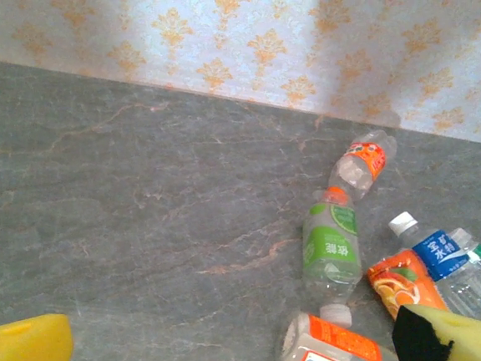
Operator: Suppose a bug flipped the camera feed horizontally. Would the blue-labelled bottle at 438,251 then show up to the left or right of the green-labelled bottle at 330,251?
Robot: Left
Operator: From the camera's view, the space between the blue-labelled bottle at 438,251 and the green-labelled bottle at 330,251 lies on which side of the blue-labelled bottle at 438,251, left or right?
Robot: Left
